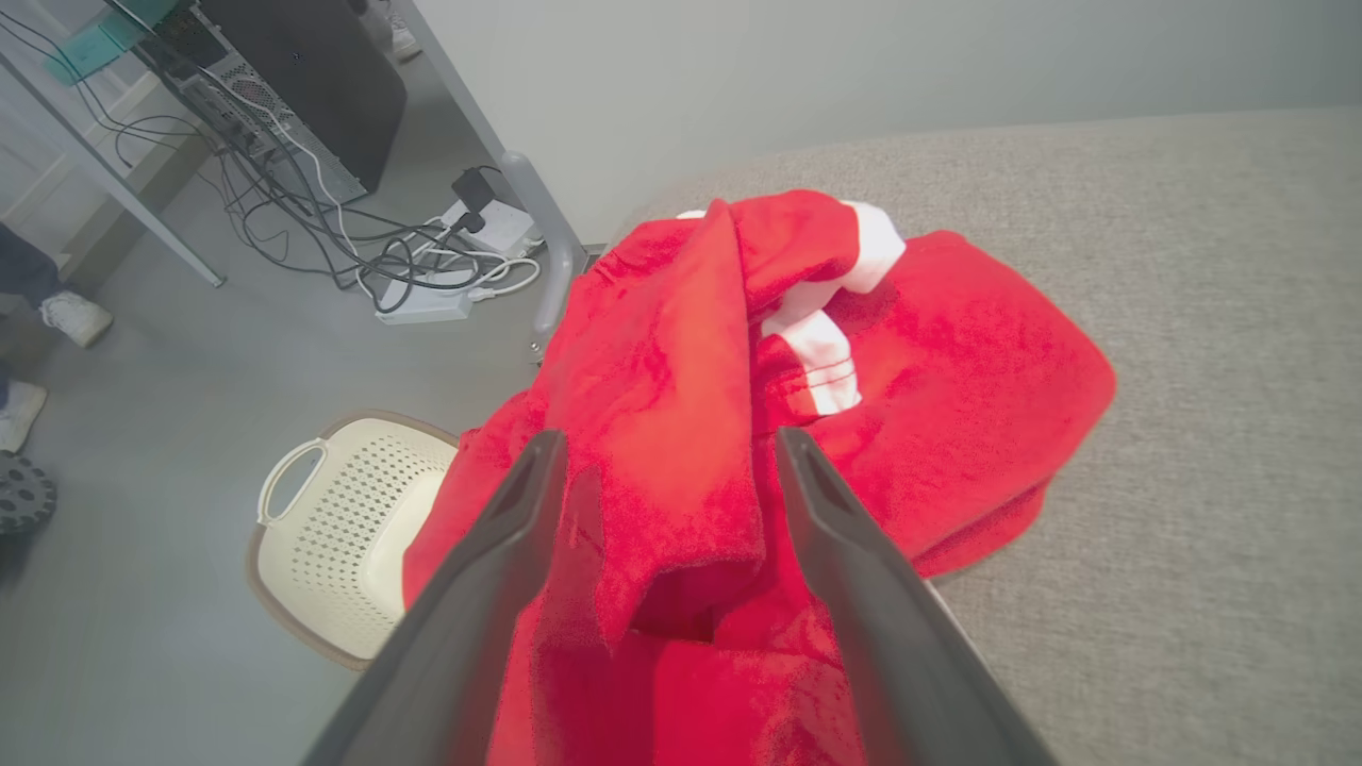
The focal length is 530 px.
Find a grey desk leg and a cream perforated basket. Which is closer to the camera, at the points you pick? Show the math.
Grey desk leg: pixel (167, 235), depth ≈ 115.8 cm
Cream perforated basket: pixel (328, 546), depth ≈ 65.5 cm
Depths: 65.5 < 115.8
Closer: cream perforated basket
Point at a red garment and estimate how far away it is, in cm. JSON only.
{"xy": [763, 317], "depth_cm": 17.9}
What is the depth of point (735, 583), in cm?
12.8
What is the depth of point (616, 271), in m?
0.273
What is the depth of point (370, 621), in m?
0.602
